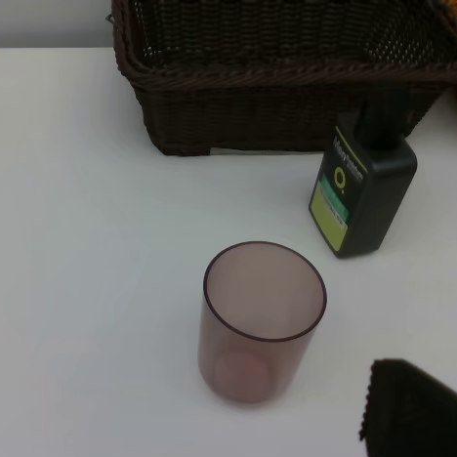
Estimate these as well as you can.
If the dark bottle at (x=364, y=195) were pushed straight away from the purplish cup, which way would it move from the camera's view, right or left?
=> Right
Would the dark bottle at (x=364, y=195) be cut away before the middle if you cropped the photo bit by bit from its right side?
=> Yes
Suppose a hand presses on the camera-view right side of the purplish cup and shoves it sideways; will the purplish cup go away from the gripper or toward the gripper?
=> Toward the gripper
